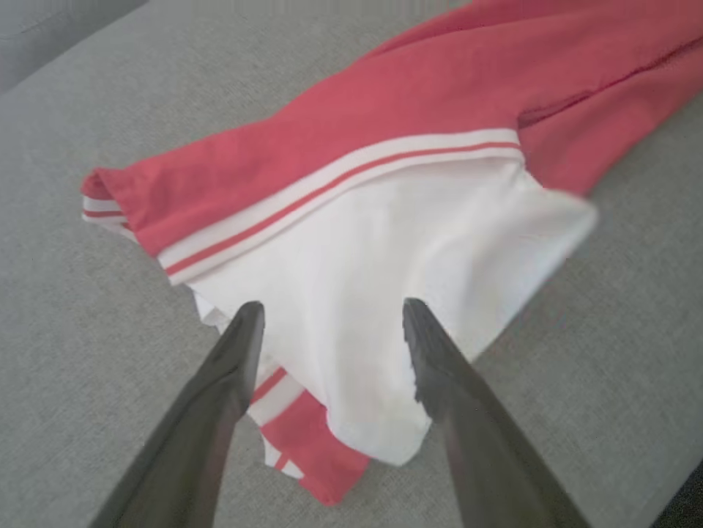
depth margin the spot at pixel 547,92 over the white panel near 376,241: 32 millimetres
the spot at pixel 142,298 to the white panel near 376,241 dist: 117 millimetres
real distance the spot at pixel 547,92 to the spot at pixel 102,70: 287 millimetres
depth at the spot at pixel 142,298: 168 millimetres
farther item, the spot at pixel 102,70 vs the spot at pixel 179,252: the spot at pixel 102,70
